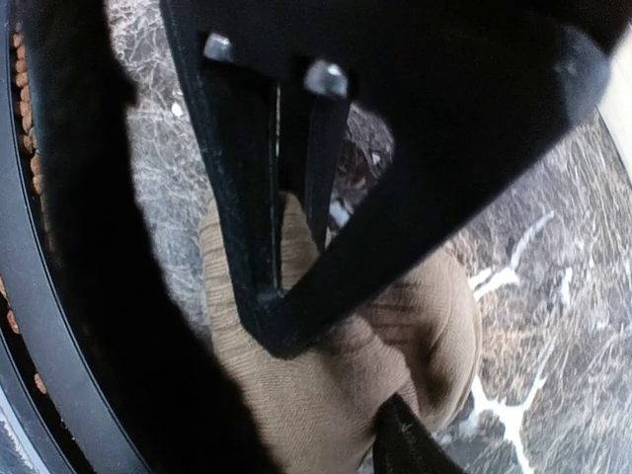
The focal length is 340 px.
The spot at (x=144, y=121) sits 9.9 cm from the camera.
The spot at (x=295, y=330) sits 6.3 cm from the camera.
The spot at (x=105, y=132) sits 9.6 cm from the camera.
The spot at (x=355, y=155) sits 11.2 cm from the camera.
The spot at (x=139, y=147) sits 9.8 cm from the camera.
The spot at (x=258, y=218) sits 6.4 cm from the camera.
